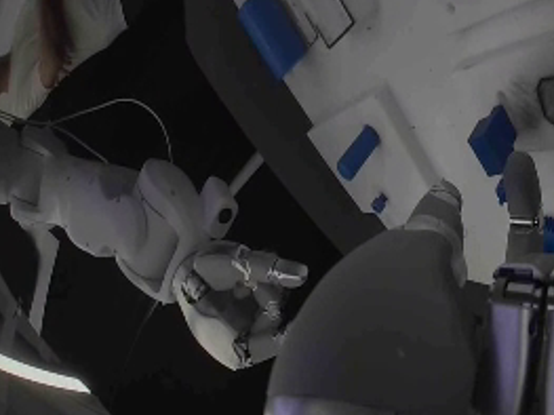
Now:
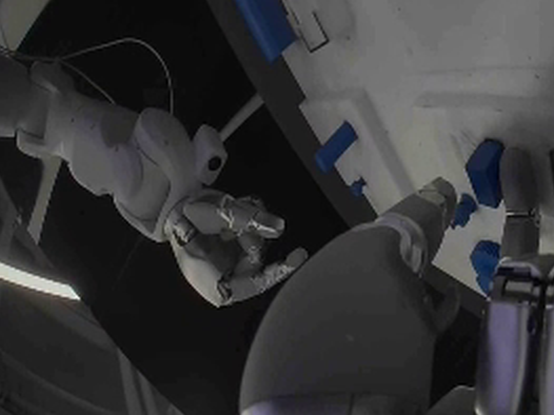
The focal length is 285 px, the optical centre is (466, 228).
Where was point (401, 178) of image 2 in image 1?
[428, 174]
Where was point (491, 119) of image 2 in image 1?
[548, 51]
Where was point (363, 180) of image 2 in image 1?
[384, 195]
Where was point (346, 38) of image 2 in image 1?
[367, 29]
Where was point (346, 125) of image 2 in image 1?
[367, 129]
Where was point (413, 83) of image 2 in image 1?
[449, 52]
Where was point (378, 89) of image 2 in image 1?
[404, 77]
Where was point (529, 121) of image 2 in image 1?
out of view
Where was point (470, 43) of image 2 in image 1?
out of view
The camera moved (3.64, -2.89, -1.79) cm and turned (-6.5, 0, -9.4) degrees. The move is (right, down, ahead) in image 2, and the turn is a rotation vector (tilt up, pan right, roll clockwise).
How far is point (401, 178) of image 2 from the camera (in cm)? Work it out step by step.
In image 1: (428, 174)
Lens distortion: too large to triangulate
Depth by eye ≈ 24.3 cm
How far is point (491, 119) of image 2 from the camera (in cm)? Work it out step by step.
In image 1: (548, 51)
Lens distortion: too large to triangulate
Depth by eye ≈ 12.7 cm
